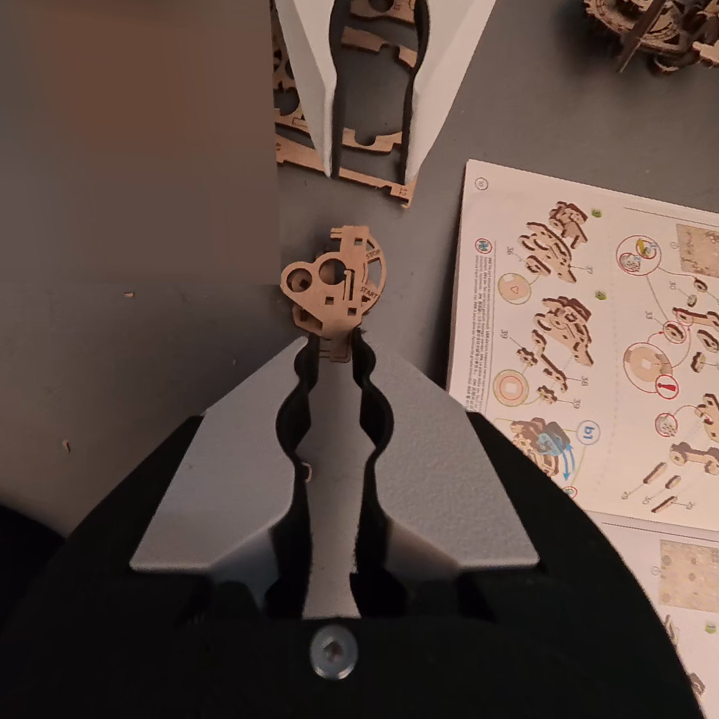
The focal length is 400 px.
What distance is the spot at pixel (523, 324) from the camera at in centimetres?
17.4 cm
Checking: how far is the spot at pixel (7, 329) from my camera right now in centimetres?
15.6 cm
As seen in the photo, which lies farther from the camera: the spot at pixel (383, 208) or the spot at pixel (514, 549)?
the spot at pixel (383, 208)
what depth is the spot at pixel (233, 621) at
(in centimetres)
5.2 cm
Give me the difference in range between the spot at pixel (684, 101) and the spot at pixel (252, 352), the first being farther. (in centimetres)
4.8 cm
